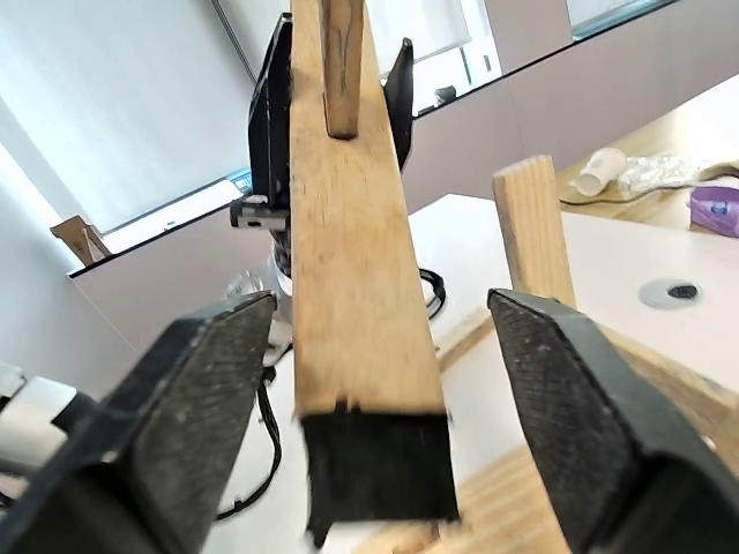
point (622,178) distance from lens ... 72 centimetres
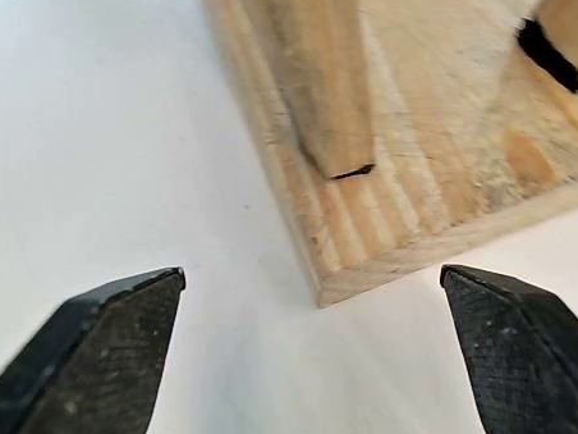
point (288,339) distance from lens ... 12 centimetres
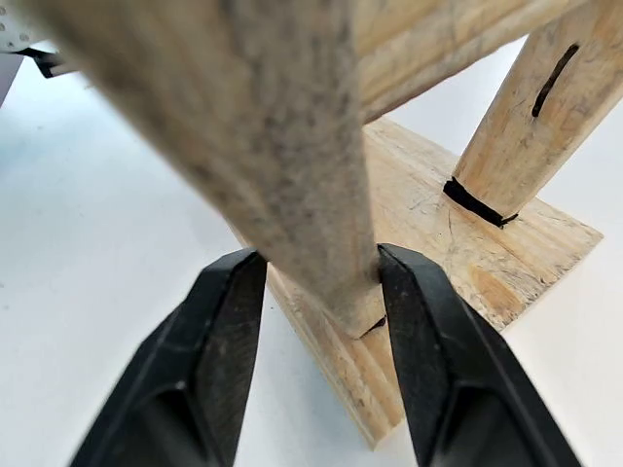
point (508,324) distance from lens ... 14 centimetres
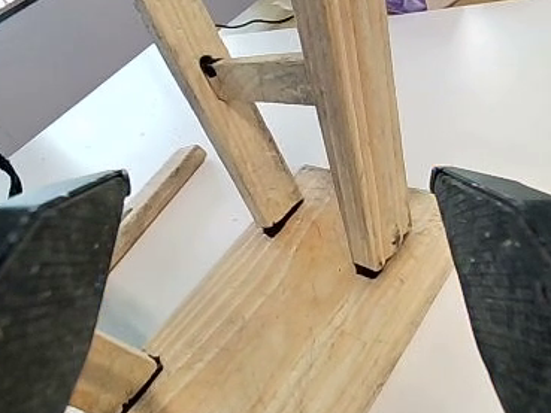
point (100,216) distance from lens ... 9 centimetres
